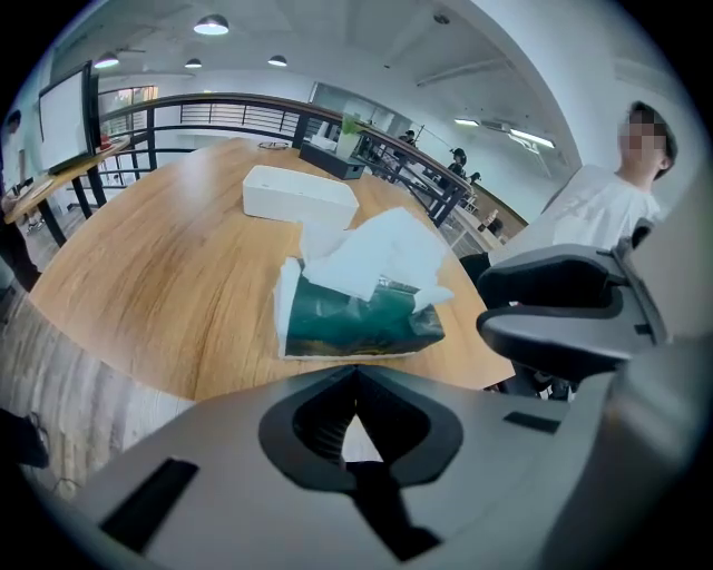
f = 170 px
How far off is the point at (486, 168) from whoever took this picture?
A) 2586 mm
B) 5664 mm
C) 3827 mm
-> C
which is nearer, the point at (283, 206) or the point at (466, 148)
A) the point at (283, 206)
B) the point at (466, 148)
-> A
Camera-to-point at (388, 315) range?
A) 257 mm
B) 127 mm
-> B
